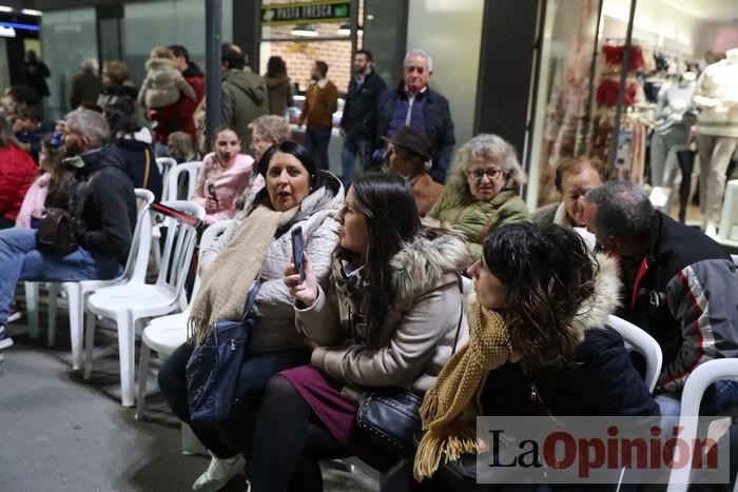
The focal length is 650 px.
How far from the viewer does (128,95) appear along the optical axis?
551 cm

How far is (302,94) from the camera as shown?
7.20 m

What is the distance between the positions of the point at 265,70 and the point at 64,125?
14.6ft

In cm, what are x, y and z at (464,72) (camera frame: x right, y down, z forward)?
(80, -146, 549)

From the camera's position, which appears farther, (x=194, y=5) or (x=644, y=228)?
(x=194, y=5)

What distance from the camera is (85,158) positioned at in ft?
9.72

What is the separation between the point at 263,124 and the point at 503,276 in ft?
7.67

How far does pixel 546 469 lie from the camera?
1.42 meters

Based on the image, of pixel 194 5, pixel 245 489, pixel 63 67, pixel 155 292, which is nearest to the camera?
pixel 245 489

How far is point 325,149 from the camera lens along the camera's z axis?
6.14 meters

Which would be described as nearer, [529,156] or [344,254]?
[344,254]

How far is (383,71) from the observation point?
593 cm

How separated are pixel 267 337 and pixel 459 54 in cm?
413

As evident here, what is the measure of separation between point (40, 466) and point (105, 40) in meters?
9.36

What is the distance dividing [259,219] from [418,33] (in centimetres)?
410

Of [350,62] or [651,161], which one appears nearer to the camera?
[651,161]

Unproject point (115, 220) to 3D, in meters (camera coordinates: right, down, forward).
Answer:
(-1.13, -0.11, 2.92)

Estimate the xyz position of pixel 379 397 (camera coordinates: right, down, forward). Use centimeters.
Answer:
(3, 38, 164)

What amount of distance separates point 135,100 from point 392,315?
17.4ft

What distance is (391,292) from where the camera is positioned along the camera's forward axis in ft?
5.41

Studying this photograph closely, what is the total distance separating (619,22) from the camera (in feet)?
16.2

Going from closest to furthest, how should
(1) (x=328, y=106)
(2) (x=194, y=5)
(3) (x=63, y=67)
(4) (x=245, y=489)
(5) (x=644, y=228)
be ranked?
(5) (x=644, y=228) → (4) (x=245, y=489) → (1) (x=328, y=106) → (2) (x=194, y=5) → (3) (x=63, y=67)

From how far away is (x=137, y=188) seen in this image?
355 centimetres
